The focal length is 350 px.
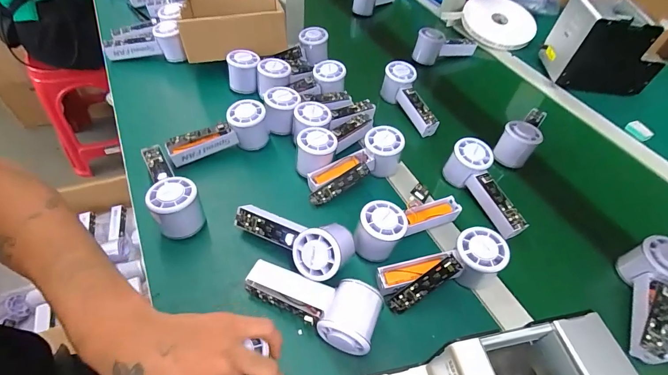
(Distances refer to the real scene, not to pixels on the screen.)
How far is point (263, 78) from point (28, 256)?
1.370ft

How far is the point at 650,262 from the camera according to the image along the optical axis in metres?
0.43

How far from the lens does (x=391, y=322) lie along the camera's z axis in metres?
0.39

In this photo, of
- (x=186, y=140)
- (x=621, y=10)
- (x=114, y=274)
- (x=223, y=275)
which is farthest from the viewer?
(x=621, y=10)

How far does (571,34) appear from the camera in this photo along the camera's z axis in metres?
0.72

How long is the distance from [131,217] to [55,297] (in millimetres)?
773

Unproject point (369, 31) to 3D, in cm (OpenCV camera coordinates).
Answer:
(9.8, -43.8, 96.8)

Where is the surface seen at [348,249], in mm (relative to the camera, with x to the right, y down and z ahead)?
(18, 77, 425)

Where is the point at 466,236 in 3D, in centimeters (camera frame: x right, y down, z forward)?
(15.7, 5.8, 40.9)

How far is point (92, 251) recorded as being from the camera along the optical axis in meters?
0.31

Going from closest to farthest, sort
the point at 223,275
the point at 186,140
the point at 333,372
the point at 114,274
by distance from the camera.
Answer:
the point at 114,274 < the point at 333,372 < the point at 223,275 < the point at 186,140

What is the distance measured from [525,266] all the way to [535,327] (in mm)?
317

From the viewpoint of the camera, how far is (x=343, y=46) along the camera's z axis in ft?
3.32

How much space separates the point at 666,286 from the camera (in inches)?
16.01

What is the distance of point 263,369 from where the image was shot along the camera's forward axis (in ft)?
0.96

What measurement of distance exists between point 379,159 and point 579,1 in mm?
586

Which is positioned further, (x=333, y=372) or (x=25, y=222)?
(x=333, y=372)

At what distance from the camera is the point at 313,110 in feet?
1.75

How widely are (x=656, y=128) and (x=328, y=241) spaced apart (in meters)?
0.87

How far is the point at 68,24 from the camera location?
3.491 ft

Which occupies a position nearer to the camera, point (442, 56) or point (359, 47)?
point (442, 56)

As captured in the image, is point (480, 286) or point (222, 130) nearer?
point (480, 286)

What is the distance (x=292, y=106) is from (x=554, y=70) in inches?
23.34
